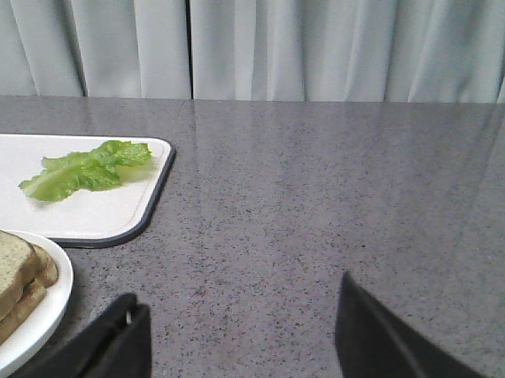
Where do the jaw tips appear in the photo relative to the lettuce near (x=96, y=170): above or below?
Below
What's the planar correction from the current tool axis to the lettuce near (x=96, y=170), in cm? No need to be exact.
Left 17 cm; down 7 cm
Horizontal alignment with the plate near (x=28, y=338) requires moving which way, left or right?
Left
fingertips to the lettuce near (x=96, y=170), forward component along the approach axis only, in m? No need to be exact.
0.39 m
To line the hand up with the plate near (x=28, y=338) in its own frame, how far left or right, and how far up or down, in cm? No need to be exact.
Left 15 cm; down 14 cm
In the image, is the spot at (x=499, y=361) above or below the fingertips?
Below
